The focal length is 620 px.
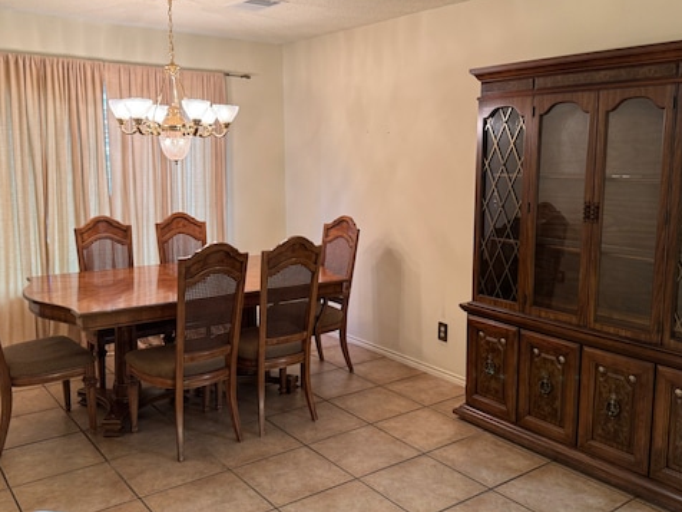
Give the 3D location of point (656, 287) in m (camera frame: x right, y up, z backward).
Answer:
(1.41, -0.14, -2.75)

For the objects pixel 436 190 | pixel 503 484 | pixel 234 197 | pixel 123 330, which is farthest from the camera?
pixel 234 197

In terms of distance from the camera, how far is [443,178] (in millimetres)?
4278

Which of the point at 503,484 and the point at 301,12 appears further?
the point at 301,12

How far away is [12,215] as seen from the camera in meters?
4.51

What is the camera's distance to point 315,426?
370 cm

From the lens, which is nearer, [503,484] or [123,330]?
[503,484]

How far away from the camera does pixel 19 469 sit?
3195mm

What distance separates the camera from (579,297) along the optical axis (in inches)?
120

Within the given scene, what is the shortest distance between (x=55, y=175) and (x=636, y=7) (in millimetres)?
3997

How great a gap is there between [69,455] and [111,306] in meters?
0.82

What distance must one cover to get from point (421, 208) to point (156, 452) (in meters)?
2.36

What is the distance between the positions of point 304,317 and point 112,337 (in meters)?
1.28

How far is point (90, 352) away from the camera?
3800 millimetres

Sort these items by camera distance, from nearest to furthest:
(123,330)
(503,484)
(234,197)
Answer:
(503,484) < (123,330) < (234,197)

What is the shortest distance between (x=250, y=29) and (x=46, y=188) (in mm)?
1977

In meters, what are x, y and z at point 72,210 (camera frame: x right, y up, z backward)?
(-2.04, 0.35, -4.77)

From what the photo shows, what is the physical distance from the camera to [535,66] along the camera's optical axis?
3.09m

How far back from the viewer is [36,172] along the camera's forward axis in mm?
4575

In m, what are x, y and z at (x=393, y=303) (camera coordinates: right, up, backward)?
(0.41, -0.36, -4.84)

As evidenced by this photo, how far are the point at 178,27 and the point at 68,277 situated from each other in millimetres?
2204

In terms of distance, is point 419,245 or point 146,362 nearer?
point 146,362

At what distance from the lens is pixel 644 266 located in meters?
2.82
